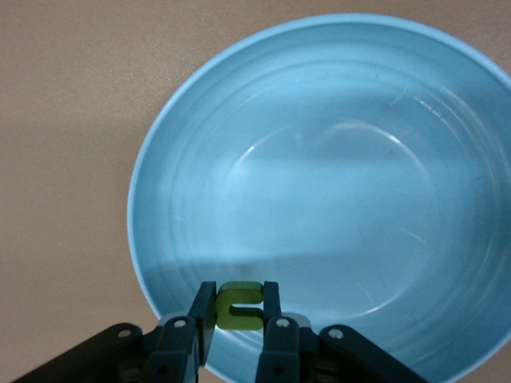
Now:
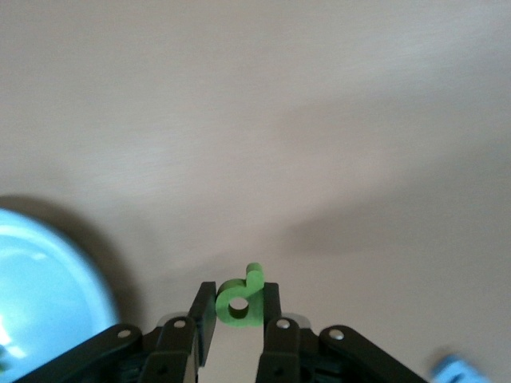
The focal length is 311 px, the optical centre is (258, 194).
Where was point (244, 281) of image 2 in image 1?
moved
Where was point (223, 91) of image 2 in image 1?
out of view
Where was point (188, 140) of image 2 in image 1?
out of view
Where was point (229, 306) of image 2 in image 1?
moved
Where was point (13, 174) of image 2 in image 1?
[454, 12]
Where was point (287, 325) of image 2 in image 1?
on the gripper
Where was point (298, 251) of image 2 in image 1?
out of view
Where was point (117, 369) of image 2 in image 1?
on the gripper
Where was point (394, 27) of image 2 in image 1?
out of view
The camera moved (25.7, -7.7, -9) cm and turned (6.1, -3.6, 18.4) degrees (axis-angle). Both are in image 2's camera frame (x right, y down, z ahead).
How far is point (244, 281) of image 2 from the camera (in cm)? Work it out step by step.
Same point in image 1: it moved, so can't triangulate
Estimated depth ~ 15.3 cm
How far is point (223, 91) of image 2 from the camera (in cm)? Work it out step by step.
Same point in image 1: out of view, so can't triangulate
Estimated depth ~ 20.9 cm
